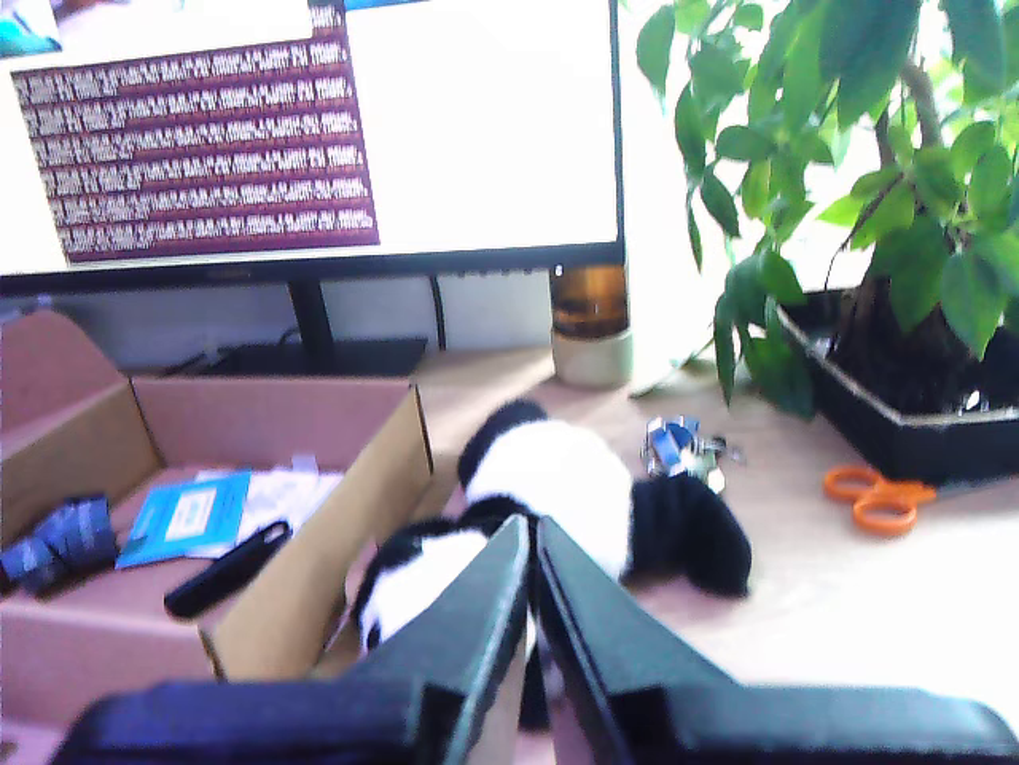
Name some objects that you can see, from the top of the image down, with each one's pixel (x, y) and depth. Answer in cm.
1. green potted plant: [895, 123]; 47.9 cm
2. computer monitor: [148, 144]; 48.5 cm
3. open cardboard box: [74, 424]; 43.4 cm
4. bunch of keys: [675, 447]; 43.3 cm
5. panda plush toy: [524, 461]; 34.1 cm
6. orange scissors: [884, 507]; 38.3 cm
7. blue packet: [172, 521]; 43.2 cm
8. black marker: [234, 569]; 37.1 cm

